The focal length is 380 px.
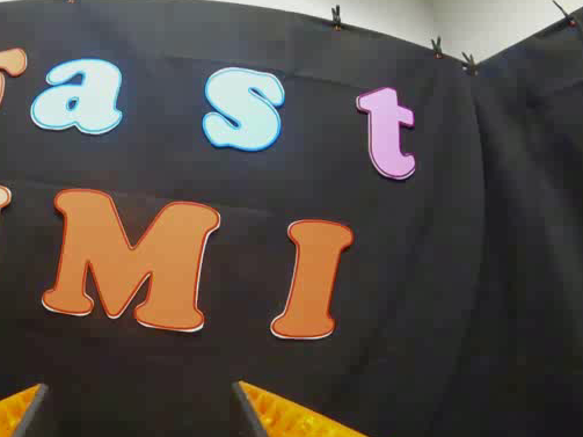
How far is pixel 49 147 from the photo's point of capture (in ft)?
2.346

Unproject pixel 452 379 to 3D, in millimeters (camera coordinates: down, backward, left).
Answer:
(522, -994, -545)

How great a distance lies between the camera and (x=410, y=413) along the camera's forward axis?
0.939 m

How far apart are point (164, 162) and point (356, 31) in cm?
74.8

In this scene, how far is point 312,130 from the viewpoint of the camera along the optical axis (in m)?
0.907

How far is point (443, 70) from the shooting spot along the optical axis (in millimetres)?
1097

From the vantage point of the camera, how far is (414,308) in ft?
3.113

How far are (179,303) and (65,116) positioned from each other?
55.9cm

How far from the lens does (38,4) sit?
754mm

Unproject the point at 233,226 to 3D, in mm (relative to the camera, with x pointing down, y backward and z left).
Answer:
(20, -815, 124)

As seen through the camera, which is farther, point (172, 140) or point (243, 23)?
point (243, 23)

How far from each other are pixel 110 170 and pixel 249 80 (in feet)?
1.377

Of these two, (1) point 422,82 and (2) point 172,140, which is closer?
(2) point 172,140

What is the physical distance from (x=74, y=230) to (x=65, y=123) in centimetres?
29.4

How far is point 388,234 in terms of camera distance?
0.940 m

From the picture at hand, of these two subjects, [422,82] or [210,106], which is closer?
[210,106]

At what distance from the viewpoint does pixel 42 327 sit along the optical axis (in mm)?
667

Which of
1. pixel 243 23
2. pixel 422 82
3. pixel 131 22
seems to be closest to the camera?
pixel 131 22

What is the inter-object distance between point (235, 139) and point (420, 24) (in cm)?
100.4

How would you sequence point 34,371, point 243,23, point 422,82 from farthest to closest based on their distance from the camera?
point 422,82 > point 243,23 > point 34,371

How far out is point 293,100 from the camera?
905 millimetres

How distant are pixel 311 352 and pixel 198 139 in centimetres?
61.6

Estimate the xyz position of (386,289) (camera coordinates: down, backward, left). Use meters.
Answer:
(0.192, -0.925, -0.248)
